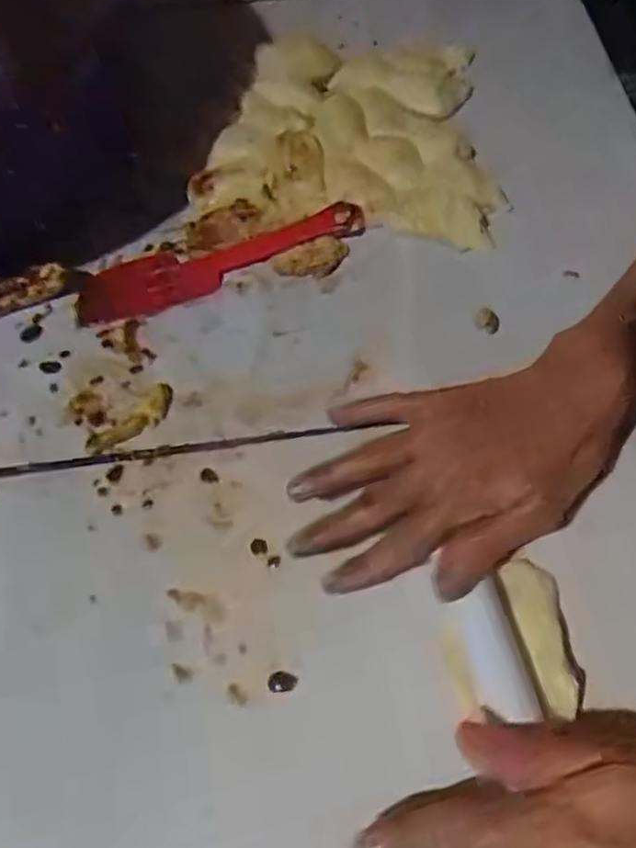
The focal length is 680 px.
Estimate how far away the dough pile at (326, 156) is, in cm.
53.8
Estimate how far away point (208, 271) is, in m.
0.47
